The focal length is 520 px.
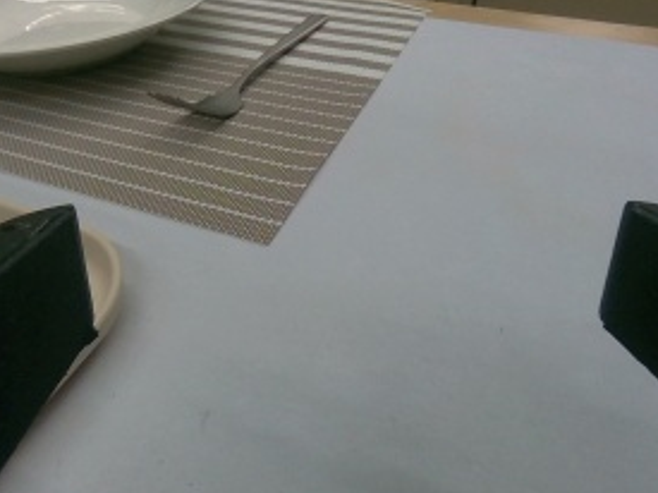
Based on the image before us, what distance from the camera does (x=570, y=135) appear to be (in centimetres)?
25.7

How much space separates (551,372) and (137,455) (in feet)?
0.393

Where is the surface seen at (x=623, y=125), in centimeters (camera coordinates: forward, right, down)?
(26.4, 14.7, -6.1)

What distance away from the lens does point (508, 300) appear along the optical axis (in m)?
0.178

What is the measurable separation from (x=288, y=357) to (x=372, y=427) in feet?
0.108

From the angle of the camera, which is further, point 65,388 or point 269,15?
point 269,15

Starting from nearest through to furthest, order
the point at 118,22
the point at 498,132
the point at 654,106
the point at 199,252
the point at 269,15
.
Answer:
the point at 199,252 → the point at 498,132 → the point at 654,106 → the point at 118,22 → the point at 269,15

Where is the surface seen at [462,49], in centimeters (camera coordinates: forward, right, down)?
(33.4, 8.6, -12.7)

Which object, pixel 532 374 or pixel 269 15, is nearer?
pixel 532 374

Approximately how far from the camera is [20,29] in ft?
1.112

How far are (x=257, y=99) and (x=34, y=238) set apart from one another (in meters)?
0.225

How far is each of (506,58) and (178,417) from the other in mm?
287

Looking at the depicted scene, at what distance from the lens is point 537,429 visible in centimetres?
14.4

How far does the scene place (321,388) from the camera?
0.153 m

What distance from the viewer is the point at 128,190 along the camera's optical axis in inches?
8.68

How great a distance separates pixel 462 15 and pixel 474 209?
0.887 feet

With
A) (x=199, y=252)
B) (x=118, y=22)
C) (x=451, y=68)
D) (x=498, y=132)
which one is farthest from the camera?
(x=118, y=22)

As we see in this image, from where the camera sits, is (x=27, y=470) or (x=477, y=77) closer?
(x=27, y=470)

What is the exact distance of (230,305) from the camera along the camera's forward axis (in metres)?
0.175

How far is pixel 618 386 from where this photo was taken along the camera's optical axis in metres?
0.154

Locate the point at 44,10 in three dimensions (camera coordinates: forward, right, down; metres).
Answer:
(0.360, -0.205, -0.170)

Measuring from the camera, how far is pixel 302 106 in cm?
27.6

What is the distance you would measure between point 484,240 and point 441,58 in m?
0.169
